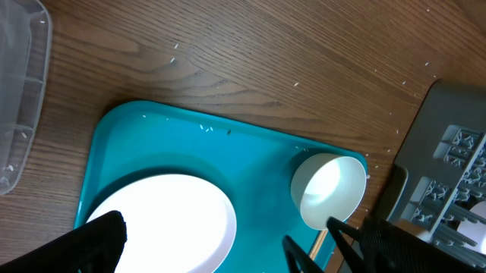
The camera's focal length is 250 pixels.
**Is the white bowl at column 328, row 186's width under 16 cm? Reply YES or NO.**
YES.

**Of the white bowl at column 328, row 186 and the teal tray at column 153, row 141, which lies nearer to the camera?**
The teal tray.

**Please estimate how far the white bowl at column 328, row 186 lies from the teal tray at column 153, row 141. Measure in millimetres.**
278 mm.

